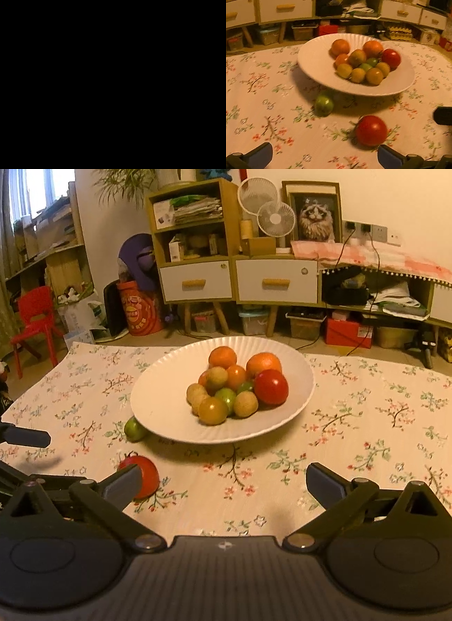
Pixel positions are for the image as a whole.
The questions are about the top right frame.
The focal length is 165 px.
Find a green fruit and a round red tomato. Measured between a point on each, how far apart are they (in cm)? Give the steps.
Green fruit: pixel (324, 105), depth ≈ 22.1 cm
Round red tomato: pixel (371, 130), depth ≈ 18.2 cm
Gap across the image ≈ 6.2 cm
Depth gap = 22.1 − 18.2 = 3.9 cm
Distance = √(gap across the image² + depth gap²) = √(6.2² + 3.9²) = 7.3 cm
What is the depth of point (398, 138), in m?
0.204
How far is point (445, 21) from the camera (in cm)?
124.4
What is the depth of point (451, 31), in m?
1.256
